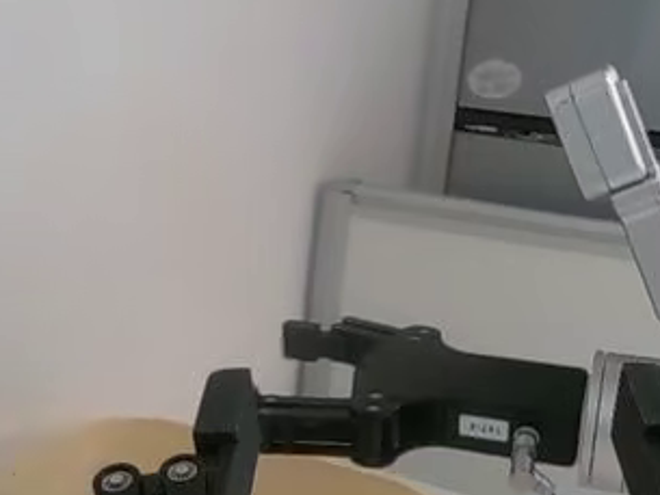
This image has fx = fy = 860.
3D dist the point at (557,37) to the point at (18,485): 818 mm.
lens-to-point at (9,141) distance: 505 mm.
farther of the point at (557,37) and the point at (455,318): The point at (557,37).
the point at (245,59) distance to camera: 705 mm.
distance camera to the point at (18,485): 503 mm.
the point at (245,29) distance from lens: 699 mm.
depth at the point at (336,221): 863 mm.
